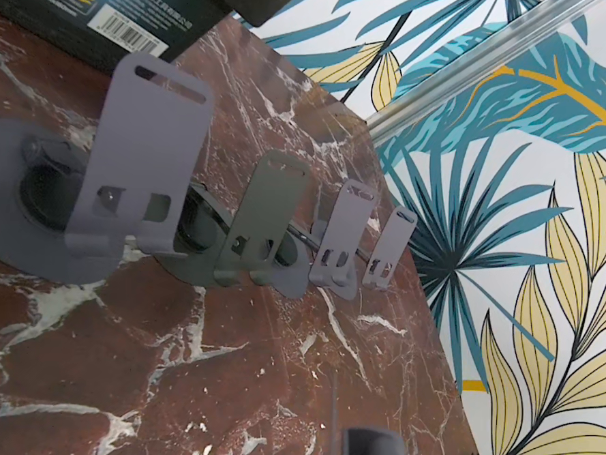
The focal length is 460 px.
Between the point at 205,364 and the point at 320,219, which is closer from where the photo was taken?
the point at 205,364

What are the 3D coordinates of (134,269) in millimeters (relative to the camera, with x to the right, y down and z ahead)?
(-98, 25, 283)

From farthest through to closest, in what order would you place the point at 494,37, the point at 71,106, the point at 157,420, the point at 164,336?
the point at 494,37
the point at 71,106
the point at 164,336
the point at 157,420

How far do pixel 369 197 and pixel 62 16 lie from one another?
22.9 centimetres

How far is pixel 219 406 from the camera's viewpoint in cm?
28.6

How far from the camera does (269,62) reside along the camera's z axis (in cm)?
56.7

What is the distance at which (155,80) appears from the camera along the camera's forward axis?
358 millimetres

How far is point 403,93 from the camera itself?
79.2 centimetres

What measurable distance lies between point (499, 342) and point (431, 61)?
0.43m

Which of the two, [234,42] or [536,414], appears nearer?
[234,42]

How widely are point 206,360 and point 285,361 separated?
0.08 metres

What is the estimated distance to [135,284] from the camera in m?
0.28

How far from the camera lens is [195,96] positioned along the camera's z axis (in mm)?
346

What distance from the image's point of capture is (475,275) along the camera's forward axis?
70.9cm

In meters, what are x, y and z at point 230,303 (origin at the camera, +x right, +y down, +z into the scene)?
(-0.051, 0.053, 0.335)

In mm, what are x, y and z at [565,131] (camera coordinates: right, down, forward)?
(391, -130, 669)

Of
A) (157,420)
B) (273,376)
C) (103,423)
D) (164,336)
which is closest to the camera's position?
(103,423)

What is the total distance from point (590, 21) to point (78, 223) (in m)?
0.75

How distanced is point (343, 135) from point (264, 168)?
1.372 feet

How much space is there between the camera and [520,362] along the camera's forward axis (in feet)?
2.13

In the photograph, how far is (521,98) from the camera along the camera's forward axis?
0.72 meters

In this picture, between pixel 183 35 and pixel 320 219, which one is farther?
pixel 320 219

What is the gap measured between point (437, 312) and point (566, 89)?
369mm
